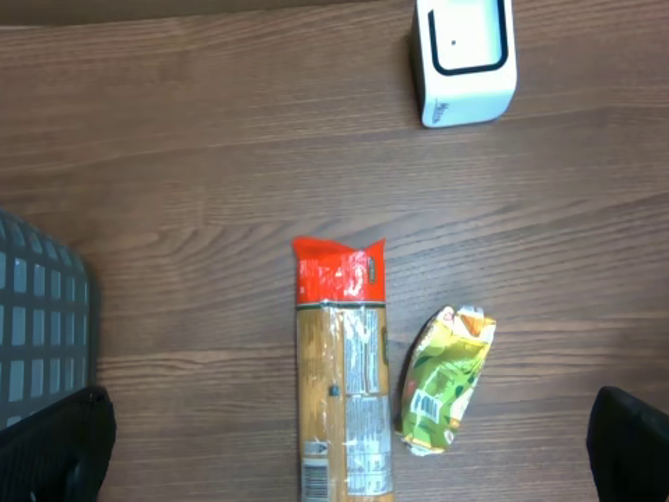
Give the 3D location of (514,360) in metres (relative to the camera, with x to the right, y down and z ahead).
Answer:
(0.175, 0.106, 0.434)

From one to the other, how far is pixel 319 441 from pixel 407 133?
0.32 metres

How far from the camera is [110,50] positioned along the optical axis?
0.52 metres

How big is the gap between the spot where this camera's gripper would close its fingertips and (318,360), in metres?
0.32

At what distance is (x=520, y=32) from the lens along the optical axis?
19.83 inches

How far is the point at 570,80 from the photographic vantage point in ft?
1.61

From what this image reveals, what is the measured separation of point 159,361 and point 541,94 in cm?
48.9

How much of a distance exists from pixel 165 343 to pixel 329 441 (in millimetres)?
187

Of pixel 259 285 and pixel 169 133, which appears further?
pixel 169 133

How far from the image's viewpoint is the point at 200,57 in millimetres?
512

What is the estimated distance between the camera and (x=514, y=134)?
0.48m

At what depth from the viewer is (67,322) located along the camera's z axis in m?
0.39

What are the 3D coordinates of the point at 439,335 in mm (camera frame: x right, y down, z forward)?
(96, 77, 409)

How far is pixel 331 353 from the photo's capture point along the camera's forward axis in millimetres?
407

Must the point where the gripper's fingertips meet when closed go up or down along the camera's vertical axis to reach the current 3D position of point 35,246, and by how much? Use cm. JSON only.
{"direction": "up", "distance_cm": 3.8}

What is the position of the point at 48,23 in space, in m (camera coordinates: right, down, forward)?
(-0.332, -0.265, 0.527)

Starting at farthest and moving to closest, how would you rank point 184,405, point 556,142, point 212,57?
1. point 212,57
2. point 556,142
3. point 184,405

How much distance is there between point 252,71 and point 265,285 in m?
0.24

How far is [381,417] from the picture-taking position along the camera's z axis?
1.311 ft

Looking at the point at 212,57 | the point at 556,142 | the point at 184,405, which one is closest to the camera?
the point at 184,405

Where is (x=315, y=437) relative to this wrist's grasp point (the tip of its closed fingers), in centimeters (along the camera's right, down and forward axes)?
(-1.8, 13.1, 30.5)

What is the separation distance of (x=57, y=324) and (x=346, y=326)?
0.24 metres

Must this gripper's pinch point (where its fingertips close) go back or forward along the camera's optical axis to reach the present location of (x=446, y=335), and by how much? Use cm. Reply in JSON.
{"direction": "forward", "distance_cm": 31.2}

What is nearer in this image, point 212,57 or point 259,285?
point 259,285

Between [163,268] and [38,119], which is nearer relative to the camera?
[163,268]

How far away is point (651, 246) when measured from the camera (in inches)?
17.75

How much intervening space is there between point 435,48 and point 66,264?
1.269 feet
